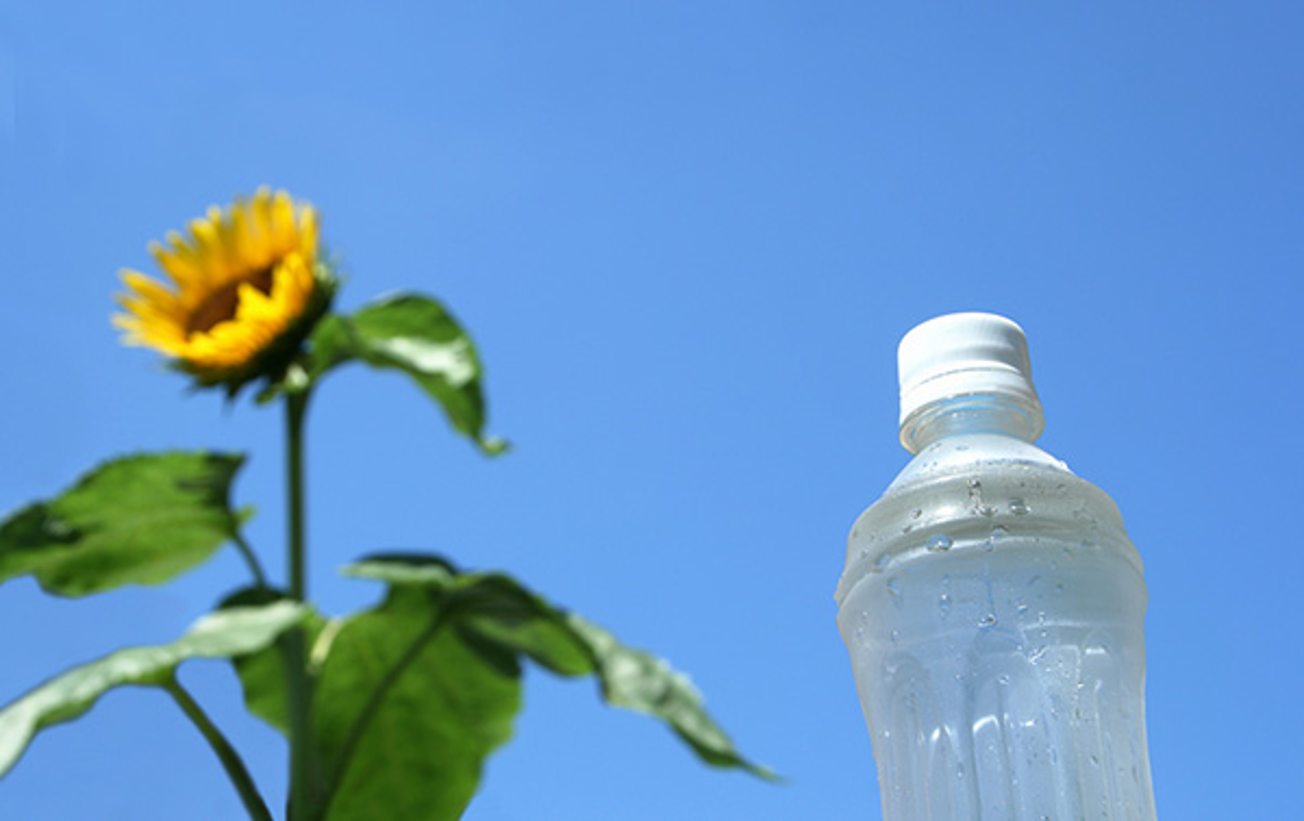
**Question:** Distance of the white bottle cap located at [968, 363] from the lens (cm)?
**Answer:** roughly 45.7 cm

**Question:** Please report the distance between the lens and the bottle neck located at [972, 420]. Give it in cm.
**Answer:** roughly 51.8 cm

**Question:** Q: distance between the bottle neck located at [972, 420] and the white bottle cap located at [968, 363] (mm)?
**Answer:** roughly 63 mm

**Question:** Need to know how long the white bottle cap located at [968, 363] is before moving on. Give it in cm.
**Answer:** roughly 2.9 cm

